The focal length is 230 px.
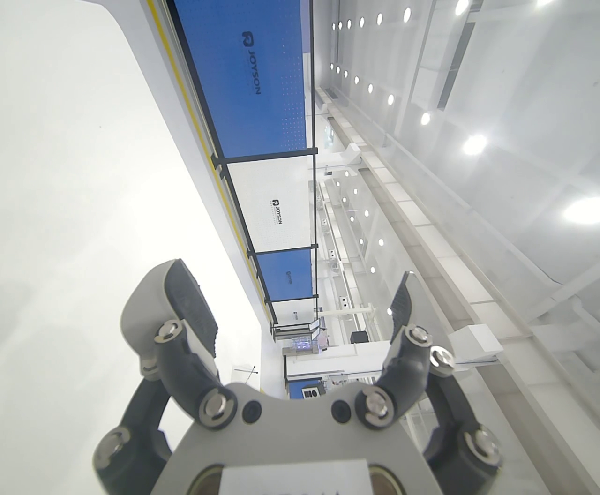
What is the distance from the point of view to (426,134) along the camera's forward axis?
15.989ft

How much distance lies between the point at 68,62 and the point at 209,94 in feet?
7.012

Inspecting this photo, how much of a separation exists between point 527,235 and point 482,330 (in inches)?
65.72

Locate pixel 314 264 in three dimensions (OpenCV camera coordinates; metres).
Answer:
(0.249, 0.037, 3.168)

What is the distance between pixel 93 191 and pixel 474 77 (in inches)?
229.79

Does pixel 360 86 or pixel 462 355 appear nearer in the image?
pixel 462 355

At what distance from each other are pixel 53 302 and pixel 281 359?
4.814 metres

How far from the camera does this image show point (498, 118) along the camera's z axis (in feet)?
11.164

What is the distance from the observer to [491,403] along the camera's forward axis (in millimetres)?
3515

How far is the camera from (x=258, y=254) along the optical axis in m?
3.003

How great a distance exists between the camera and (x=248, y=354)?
747 millimetres

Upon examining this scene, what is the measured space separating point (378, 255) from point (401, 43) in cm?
536.4

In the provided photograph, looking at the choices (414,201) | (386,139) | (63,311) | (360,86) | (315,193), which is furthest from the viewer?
(360,86)

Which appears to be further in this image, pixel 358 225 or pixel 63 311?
pixel 358 225

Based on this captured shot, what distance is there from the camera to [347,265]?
23.021ft

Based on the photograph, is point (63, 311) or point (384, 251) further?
point (384, 251)

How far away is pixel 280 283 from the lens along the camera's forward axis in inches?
133.56

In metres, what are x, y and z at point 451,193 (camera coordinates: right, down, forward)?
(3.216, -1.441, 4.389)

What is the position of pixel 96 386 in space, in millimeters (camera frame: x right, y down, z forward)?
(-200, 123, 205)

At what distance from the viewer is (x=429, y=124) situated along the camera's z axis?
4753 millimetres

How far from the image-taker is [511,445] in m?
3.124

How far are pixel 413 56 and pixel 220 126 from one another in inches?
222.44

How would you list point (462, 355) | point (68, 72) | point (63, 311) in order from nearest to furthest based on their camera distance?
point (63, 311)
point (68, 72)
point (462, 355)
